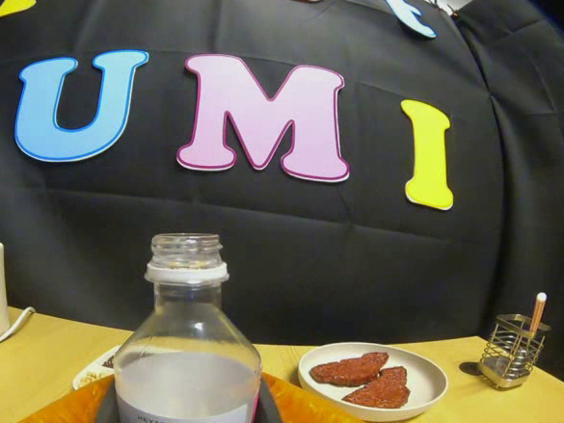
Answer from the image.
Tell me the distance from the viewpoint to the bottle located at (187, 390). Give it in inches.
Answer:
The bottle located at (187, 390) sits about 3.5 in away.
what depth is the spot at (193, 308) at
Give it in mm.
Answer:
That's 107 mm.
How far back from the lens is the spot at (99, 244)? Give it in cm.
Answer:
52.9 cm.
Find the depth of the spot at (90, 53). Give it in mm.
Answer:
Looks like 553 mm.
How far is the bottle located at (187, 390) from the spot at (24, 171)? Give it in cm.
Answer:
I get 67.5 cm.
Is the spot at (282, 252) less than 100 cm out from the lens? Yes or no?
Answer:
Yes
